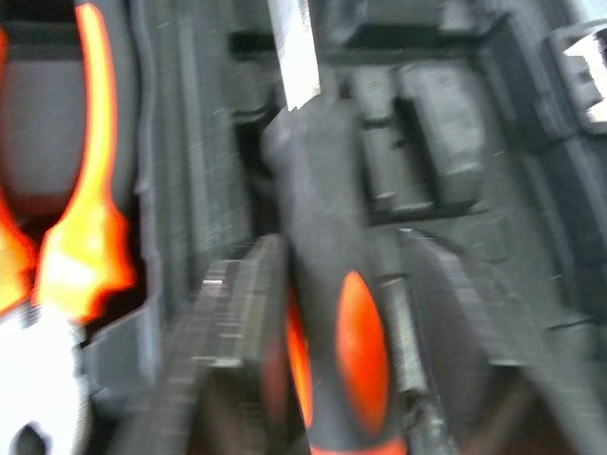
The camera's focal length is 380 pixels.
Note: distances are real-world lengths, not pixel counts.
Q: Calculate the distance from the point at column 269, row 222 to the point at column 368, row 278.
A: 30 mm.
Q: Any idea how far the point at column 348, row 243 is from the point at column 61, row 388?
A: 74 mm.
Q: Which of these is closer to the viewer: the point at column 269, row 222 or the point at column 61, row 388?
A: The point at column 61, row 388.
